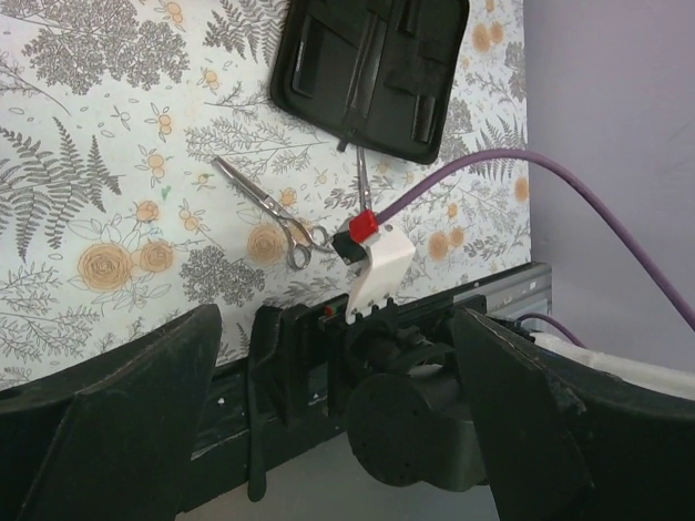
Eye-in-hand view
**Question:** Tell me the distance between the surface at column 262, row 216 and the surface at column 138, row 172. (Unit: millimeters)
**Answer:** 121 mm

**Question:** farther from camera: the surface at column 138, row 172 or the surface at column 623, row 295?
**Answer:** the surface at column 623, row 295

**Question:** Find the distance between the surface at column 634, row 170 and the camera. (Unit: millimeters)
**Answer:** 630 mm

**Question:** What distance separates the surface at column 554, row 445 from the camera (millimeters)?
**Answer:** 81 mm

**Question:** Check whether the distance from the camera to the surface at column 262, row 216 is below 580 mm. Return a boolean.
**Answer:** true

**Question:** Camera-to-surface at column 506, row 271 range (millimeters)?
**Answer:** 703 mm

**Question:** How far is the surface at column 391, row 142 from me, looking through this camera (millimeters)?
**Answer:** 500 mm

